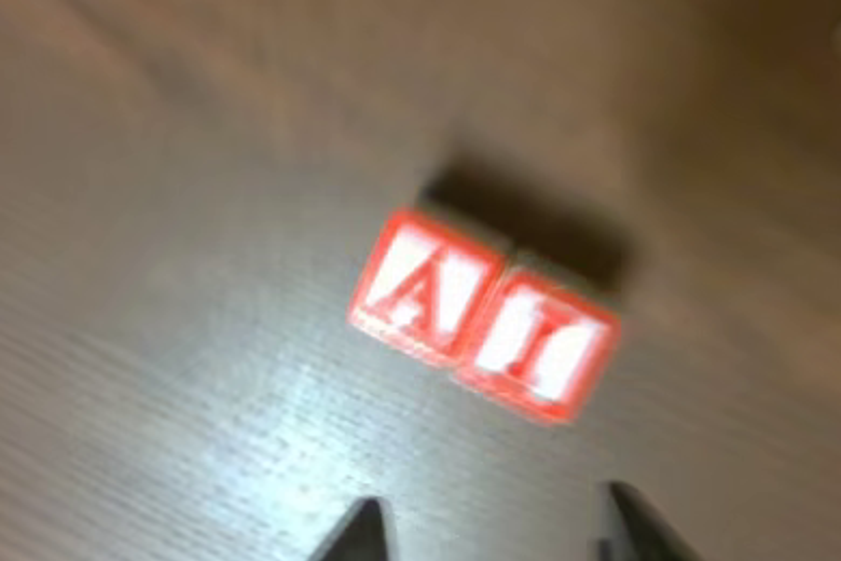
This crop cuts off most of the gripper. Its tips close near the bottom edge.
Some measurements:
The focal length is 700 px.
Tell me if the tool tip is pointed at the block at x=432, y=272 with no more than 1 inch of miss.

yes

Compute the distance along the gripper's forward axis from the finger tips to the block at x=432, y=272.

80 millimeters

